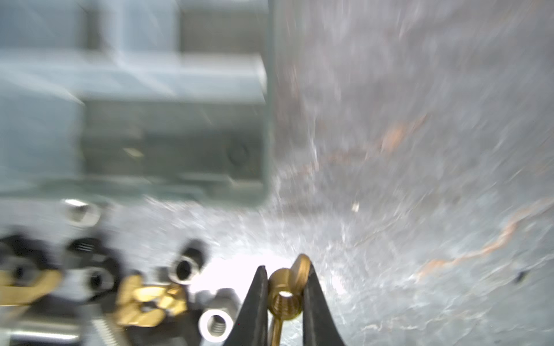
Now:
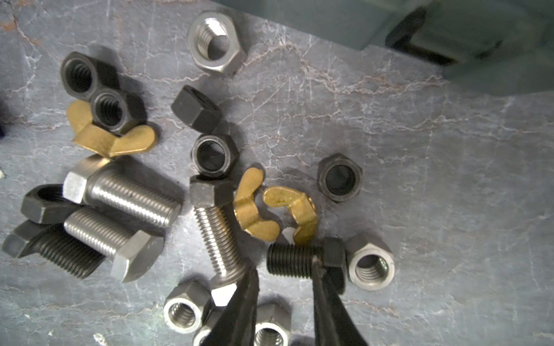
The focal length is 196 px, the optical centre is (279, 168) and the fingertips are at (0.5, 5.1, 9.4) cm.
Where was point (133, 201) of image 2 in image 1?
[46, 330]
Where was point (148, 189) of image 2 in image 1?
[60, 315]
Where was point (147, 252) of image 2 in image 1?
out of view
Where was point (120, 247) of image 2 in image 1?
out of view
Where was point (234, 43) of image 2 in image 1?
[95, 209]
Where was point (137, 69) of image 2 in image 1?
[43, 233]
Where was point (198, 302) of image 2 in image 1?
out of view
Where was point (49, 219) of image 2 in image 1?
out of view
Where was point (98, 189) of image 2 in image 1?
[20, 331]
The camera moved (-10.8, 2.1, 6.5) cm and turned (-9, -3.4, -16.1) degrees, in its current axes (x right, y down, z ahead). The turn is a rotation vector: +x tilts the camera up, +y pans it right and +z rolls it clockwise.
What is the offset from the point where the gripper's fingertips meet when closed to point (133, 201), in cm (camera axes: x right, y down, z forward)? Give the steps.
In image 1: (46, 330)
Lens distortion: small
With the camera's turn undone = (46, 330) rotated by (9, 3.4, 16.1) degrees = (63, 219)
Parallax in x = 63 − 133 = -70 px
Pixels from centre = 63 − 279 = -216 px
Depth = (focal length × move right − pixels from centre × move ahead) / parallax = (196 × (-10.8) − (-216) × 6.5) / (-70) = (-2116.8 − (-1404)) / (-70) = -712.8 / (-70) = 10.2 cm
Right of the camera ≈ -7.7 cm
Down from the camera ≈ 1.6 cm
Offset = (right, down, depth) − fingertips = (-7.7, 1.6, 10.2) − (0.5, 5.1, 9.4) = (-8.2, -3.5, 0.8) cm
If I closed now, would that point be between the fingertips? no
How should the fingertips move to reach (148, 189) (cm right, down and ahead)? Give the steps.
In image 1: (60, 315)
Lens distortion: small
With the camera's turn undone = (60, 315) rotated by (9, 3.4, 16.1) degrees = (75, 211)
Parallax in x = 75 − 148 = -73 px
Pixels from centre = 75 − 279 = -204 px
Depth = (focal length × move right − pixels from centre × move ahead) / parallax = (196 × (-10.8) − (-204) × 6.5) / (-73) = (-2116.8 − (-1326)) / (-73) = -790.8 / (-73) = 10.8 cm
Right of the camera ≈ -7.3 cm
Down from the camera ≈ 1.0 cm
Offset = (right, down, depth) − fingertips = (-7.3, 1.0, 10.8) − (0.5, 5.1, 9.4) = (-7.8, -4.1, 1.4) cm
If I closed now, would that point be between the fingertips? no
